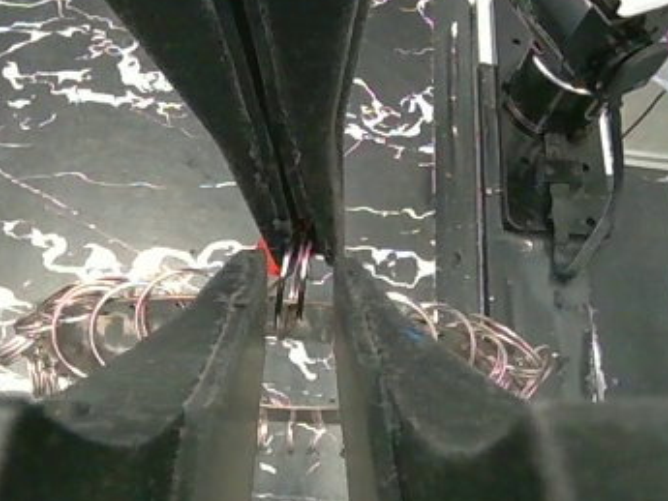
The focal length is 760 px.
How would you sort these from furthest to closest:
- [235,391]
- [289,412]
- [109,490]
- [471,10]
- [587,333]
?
[471,10], [587,333], [289,412], [235,391], [109,490]

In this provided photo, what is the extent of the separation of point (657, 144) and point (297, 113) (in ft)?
1.55

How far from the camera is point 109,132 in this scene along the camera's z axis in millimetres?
482

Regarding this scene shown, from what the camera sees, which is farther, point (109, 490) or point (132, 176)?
point (132, 176)

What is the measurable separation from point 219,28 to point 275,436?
34.3 centimetres

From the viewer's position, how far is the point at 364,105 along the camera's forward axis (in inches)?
20.20

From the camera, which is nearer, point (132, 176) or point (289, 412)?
point (289, 412)

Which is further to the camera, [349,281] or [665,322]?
[665,322]

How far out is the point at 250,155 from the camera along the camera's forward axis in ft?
0.41

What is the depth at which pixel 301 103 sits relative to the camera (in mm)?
116

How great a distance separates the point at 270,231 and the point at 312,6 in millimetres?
52

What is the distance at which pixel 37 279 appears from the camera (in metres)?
0.44

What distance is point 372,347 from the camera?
3.81 inches

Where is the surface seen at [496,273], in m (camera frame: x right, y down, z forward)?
(0.101, 0.014, 0.479)

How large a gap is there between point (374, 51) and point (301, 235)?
412 millimetres

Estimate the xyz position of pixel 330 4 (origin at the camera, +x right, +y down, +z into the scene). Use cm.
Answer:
(-0.1, -3.4, 10.2)

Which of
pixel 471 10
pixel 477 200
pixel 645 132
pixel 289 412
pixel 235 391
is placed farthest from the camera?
pixel 471 10

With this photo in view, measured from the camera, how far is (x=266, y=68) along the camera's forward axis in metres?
0.11

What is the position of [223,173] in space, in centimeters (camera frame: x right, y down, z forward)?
(-7.1, -5.0, 48.0)

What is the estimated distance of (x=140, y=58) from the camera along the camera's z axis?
50.7 centimetres

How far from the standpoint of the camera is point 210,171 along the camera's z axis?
480mm

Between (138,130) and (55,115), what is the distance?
56 mm

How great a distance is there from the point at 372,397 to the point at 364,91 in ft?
1.49
